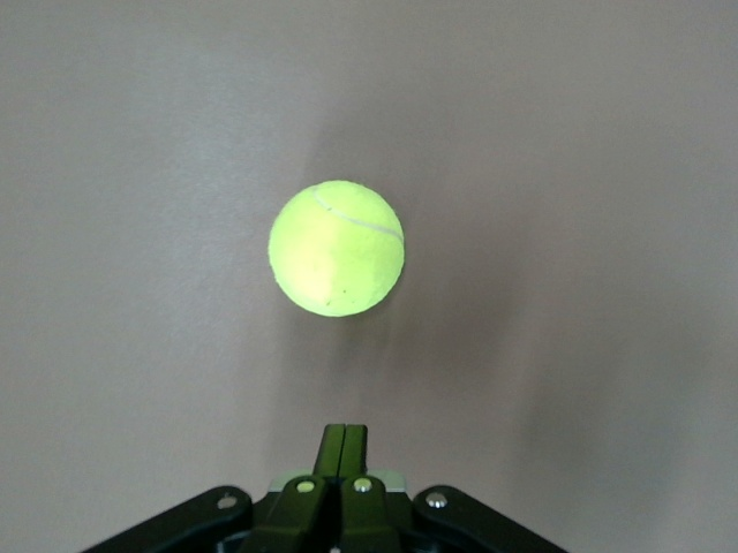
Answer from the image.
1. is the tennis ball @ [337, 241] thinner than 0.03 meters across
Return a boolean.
False
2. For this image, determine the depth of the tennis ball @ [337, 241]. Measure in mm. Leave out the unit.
200
